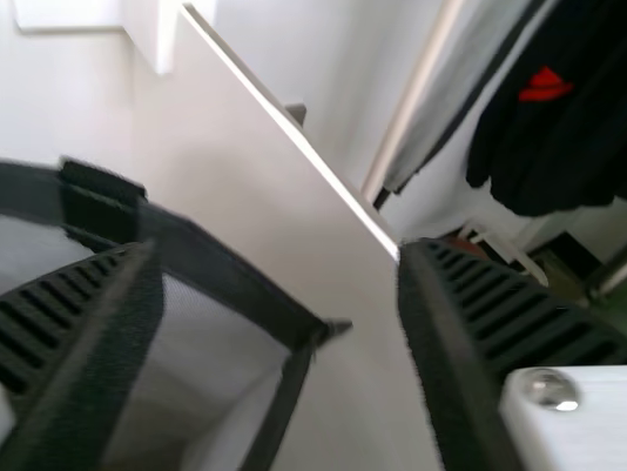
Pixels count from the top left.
In terms of distance to the camera, which is greater: the spot at pixel (x=172, y=196) or the spot at pixel (x=358, y=451)? Use a full sentence.
Answer: Of the spot at pixel (x=172, y=196) and the spot at pixel (x=358, y=451), the camera is farther from the spot at pixel (x=172, y=196).
How far is the spot at pixel (x=559, y=134) from me, looking through this camera? Use a full sentence.
Answer: The distance between the lens and the spot at pixel (x=559, y=134) is 38.9 in.
Distance from camera to the spot at pixel (x=233, y=139): does it exceed 20 in? (Y/N)
Answer: N
I need to know which of the spot at pixel (x=349, y=343) and the spot at pixel (x=617, y=82) is farther from the camera. Use a full sentence.
Answer: Of the spot at pixel (x=349, y=343) and the spot at pixel (x=617, y=82), the more distant from the viewpoint is the spot at pixel (x=617, y=82).
depth from camera for the spot at pixel (x=480, y=46)
Use a full sentence.
Answer: The distance from the camera to the spot at pixel (x=480, y=46) is 21.2 in.
What's the spatial distance between the spot at pixel (x=617, y=82) and the spot at pixel (x=358, y=451)? Use a full sentence.
Answer: The estimated distance from the spot at pixel (x=358, y=451) to the spot at pixel (x=617, y=82) is 37.4 in.
how far is it the spot at pixel (x=480, y=46) to the spot at pixel (x=233, y=139)
Use a full sentence.
Answer: The direct distance between the spot at pixel (x=480, y=46) and the spot at pixel (x=233, y=139) works out to 16.3 in.
